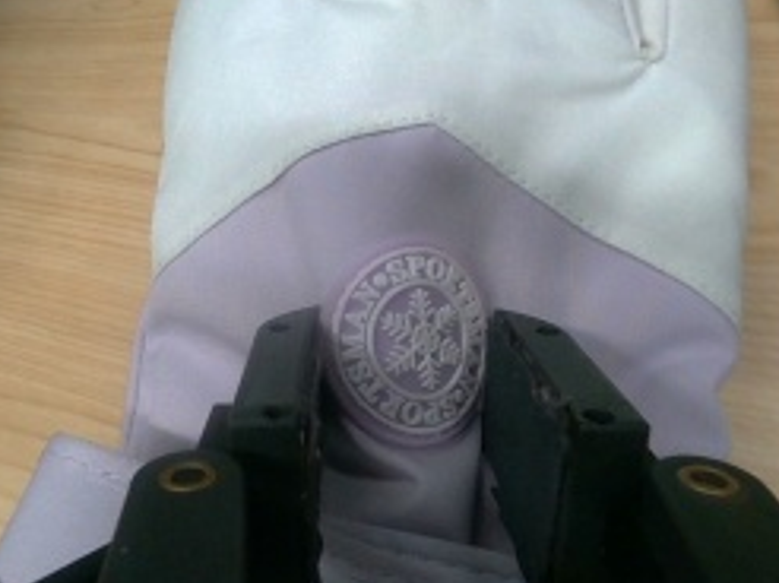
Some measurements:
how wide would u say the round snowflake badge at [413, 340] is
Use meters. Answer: 0.022 m.
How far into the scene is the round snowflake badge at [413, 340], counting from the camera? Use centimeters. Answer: 9.7 cm.
